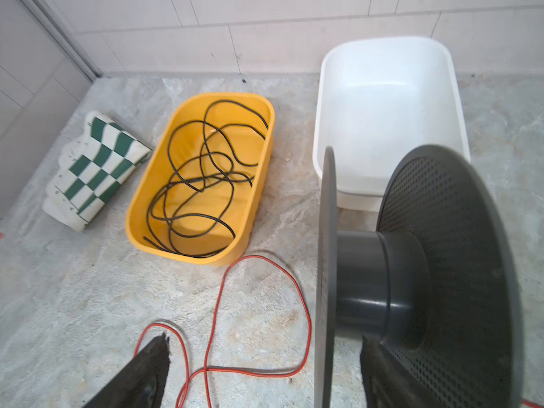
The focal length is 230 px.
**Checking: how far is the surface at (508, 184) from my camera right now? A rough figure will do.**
It's about 30 cm away.

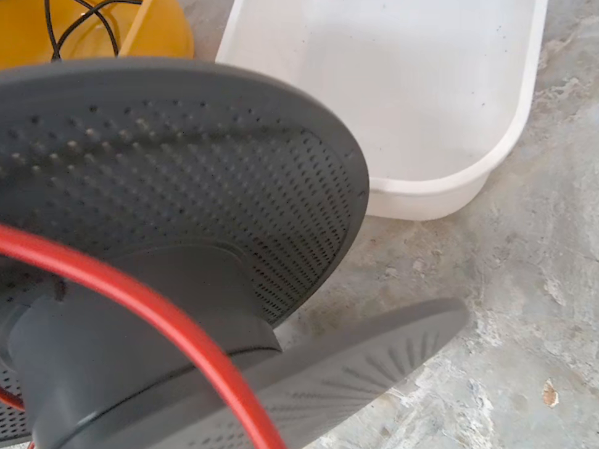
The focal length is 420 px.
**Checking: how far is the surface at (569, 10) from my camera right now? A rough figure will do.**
It's about 27 cm away.

